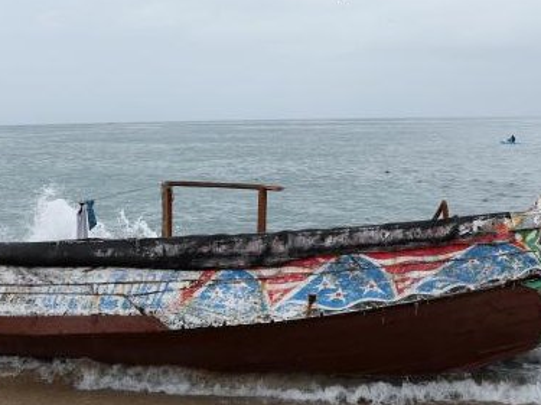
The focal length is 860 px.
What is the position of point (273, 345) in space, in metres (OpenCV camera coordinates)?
(0.02, 1.18, 7.02)

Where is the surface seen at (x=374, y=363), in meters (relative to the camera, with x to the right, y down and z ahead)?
(0.87, 1.35, 7.07)

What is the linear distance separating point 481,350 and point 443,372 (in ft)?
1.28

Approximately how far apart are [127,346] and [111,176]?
28.6 m

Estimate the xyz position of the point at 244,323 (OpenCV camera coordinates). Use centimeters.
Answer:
(-21, 99, 693)

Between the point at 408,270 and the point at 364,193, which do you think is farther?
the point at 364,193

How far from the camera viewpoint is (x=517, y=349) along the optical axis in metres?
7.02

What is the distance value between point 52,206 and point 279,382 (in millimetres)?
13675

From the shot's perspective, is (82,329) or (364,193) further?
(364,193)

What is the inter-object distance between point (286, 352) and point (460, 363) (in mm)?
1468

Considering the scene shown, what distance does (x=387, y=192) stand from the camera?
1086 inches

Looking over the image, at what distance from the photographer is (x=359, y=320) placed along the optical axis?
684 centimetres

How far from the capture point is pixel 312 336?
22.8 ft

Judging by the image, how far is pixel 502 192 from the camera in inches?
1090

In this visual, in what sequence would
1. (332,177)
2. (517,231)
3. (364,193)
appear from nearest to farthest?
(517,231), (364,193), (332,177)

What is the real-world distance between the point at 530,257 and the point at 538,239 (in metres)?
0.15

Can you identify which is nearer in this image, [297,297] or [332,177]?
[297,297]

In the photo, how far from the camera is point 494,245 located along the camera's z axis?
663 cm

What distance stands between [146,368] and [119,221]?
13.7m

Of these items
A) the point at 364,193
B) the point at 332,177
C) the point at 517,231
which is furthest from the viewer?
the point at 332,177

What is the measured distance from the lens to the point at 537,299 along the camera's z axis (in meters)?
6.72

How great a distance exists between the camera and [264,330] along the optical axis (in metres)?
6.94

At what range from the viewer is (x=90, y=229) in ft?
31.5
